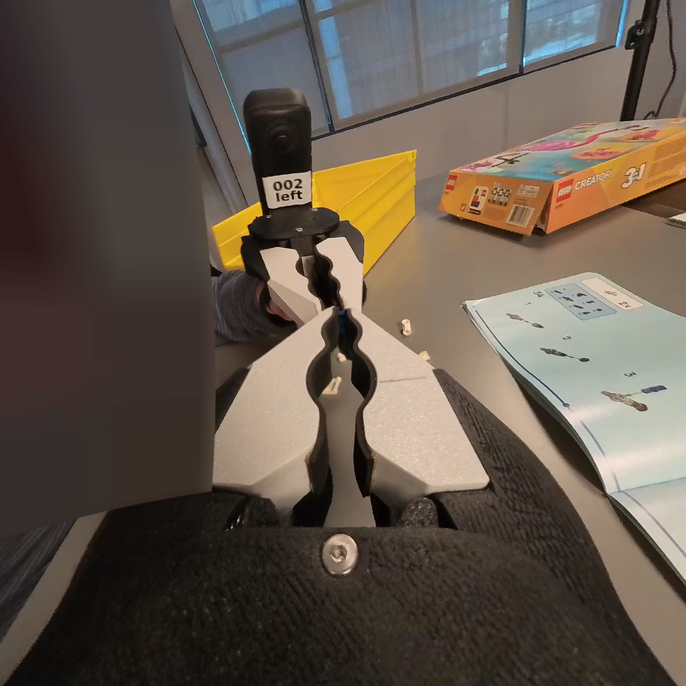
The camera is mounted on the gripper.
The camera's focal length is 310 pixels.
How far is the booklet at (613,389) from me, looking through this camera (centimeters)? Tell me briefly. The distance between the lens and the booklet at (613,389) is 17.9 centimeters.
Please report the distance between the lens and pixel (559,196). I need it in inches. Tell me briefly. The distance from the camera to pixel (559,196) is 13.7 inches.
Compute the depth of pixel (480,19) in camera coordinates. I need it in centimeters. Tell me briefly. The range from the camera to pixel (480,19) is 224.4 centimeters.
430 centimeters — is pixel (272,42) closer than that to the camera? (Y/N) Y
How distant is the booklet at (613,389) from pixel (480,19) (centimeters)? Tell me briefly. The distance of pixel (480,19) from the booklet at (613,389) is about 327.1 centimeters.
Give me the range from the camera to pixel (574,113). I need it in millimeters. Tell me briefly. The depth of pixel (574,113) is 2518 millimeters.
